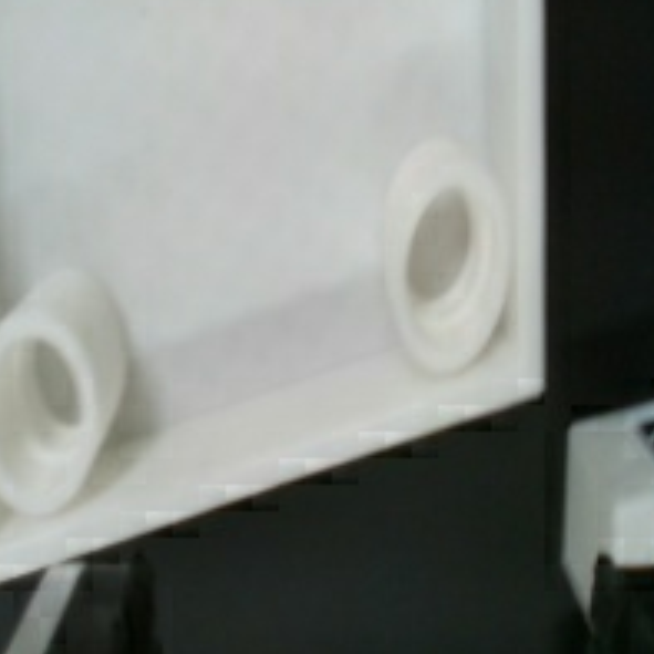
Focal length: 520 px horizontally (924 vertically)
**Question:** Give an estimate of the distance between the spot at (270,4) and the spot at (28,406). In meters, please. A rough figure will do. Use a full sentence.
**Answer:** Measured point to point, the spot at (270,4) and the spot at (28,406) are 0.10 m apart.

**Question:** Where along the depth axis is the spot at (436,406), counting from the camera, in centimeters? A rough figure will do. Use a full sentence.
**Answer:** In this image, the depth of the spot at (436,406) is roughly 15 cm.

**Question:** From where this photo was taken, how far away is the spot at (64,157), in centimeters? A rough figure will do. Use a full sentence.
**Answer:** The camera sees the spot at (64,157) at a depth of 16 cm.

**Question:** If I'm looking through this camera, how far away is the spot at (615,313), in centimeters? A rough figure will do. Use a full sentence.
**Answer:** The distance from the camera to the spot at (615,313) is 18 cm.

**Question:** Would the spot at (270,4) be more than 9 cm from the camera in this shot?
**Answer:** Yes.

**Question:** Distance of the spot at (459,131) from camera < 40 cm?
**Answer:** Yes.

